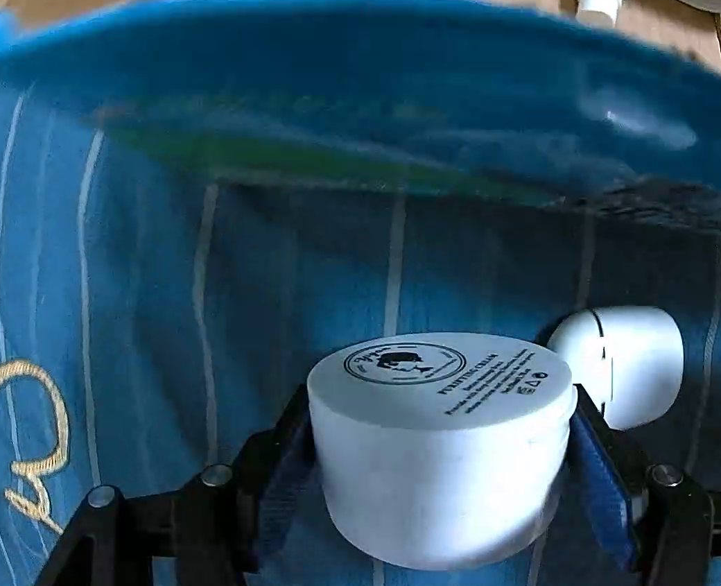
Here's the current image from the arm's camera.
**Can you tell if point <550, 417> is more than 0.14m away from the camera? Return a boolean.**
false

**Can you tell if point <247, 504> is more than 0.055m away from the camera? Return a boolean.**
true

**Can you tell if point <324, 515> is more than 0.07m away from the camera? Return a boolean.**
true

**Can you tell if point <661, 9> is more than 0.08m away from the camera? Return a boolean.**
true

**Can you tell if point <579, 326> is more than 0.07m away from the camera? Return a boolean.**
true

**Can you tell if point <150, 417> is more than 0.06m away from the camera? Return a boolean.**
true

